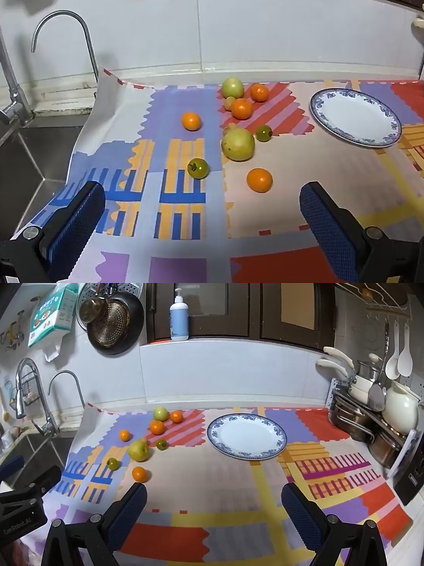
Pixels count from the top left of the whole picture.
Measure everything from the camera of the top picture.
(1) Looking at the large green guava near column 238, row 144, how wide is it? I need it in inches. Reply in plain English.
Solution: The true width of the large green guava near column 238, row 144 is 1.9in.
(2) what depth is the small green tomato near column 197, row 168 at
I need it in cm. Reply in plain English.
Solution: Along the camera's viewing axis, the small green tomato near column 197, row 168 is 31.6cm out.
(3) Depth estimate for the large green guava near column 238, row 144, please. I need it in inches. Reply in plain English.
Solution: The estimated depth of the large green guava near column 238, row 144 from the camera is 13.0in.
